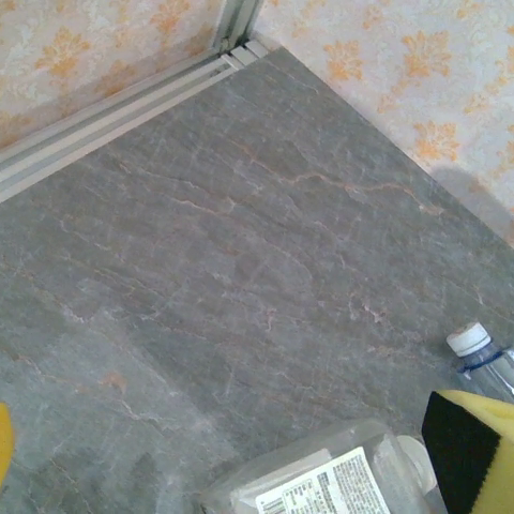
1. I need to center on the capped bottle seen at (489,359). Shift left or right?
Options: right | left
right
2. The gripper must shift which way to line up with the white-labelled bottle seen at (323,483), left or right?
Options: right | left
right
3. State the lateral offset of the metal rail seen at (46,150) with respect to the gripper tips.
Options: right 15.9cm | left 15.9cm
left 15.9cm
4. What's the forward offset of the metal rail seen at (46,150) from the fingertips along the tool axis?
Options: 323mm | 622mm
323mm
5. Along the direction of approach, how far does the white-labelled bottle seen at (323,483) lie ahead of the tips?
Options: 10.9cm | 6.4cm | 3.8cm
10.9cm
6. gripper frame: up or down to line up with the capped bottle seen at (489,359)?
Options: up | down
down
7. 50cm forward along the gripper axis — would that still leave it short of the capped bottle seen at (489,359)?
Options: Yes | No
No
